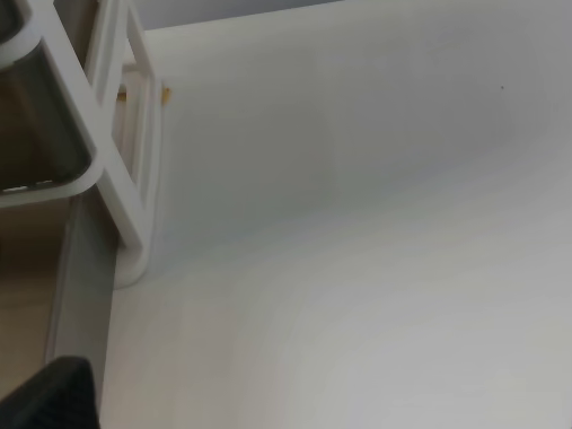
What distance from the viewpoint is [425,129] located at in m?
0.515

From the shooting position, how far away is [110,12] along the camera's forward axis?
18.64 inches

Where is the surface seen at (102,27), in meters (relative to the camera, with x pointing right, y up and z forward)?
(-0.119, 0.121, 0.453)

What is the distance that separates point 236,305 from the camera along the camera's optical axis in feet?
1.433

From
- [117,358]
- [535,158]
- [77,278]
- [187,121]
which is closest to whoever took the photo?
[77,278]

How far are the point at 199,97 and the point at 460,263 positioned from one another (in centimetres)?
25.6

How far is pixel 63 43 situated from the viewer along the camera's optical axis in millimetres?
344

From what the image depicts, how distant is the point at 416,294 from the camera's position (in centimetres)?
42.7

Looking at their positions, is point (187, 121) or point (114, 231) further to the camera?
point (187, 121)

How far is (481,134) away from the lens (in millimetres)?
505

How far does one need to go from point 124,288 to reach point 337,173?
6.61 inches

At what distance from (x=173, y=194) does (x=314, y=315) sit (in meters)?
0.146

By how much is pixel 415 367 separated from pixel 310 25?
335mm

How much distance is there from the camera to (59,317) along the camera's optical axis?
0.343 m

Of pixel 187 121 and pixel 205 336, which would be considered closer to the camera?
pixel 205 336

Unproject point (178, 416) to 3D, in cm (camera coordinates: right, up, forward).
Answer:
(-6.0, -11.4, 39.6)

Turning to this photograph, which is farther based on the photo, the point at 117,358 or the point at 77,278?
the point at 117,358

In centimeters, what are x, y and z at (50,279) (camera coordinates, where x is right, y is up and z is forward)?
(-15.3, -4.2, 45.8)

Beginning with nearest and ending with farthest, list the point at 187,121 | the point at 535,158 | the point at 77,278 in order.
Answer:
the point at 77,278 → the point at 535,158 → the point at 187,121

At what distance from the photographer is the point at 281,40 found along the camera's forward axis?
599 millimetres

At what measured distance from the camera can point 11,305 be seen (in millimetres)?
451

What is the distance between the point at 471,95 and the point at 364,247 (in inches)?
6.59

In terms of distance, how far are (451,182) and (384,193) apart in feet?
0.158
